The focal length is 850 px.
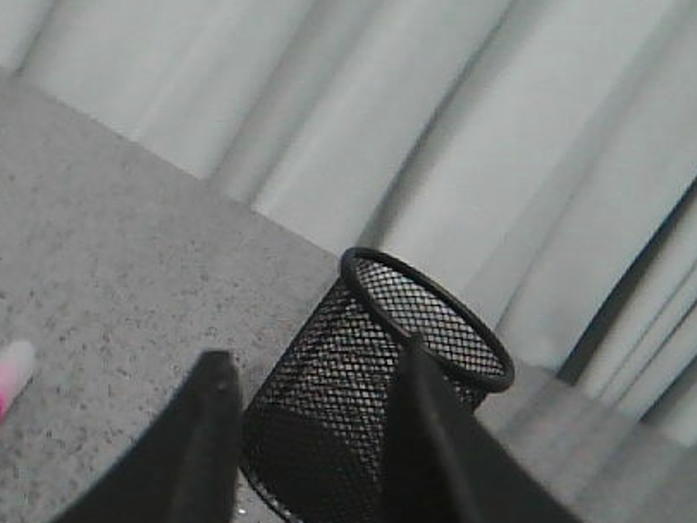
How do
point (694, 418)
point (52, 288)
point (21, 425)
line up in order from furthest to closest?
point (694, 418), point (52, 288), point (21, 425)

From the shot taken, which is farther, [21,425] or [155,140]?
[155,140]

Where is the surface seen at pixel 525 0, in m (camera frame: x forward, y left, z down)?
(0.664, -0.141, -0.207)

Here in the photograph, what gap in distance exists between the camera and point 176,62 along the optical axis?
1.990 ft

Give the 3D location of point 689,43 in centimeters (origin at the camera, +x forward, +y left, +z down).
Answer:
(70.7, -28.4, -18.2)

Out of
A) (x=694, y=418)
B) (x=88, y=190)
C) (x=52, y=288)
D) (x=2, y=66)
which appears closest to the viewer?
(x=52, y=288)

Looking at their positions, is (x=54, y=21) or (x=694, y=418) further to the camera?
(x=694, y=418)

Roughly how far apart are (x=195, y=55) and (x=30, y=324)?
296 millimetres

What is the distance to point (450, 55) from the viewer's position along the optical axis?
64.2 cm

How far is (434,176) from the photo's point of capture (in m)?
0.693

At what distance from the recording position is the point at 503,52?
0.668 m

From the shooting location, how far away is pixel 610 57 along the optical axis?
646 mm

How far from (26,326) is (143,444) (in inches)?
11.59

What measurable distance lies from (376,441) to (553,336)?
50.4 centimetres

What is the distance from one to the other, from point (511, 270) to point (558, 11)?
21.9cm

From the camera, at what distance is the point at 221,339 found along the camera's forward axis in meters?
0.457

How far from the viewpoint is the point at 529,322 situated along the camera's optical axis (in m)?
0.805

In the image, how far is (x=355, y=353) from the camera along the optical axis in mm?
339

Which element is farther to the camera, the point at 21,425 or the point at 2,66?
the point at 2,66

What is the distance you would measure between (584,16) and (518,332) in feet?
0.998

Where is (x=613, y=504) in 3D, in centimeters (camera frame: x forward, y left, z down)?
(61.1, -18.0, 16.4)

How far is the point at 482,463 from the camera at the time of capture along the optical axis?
87 millimetres

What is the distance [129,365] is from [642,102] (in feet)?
1.708
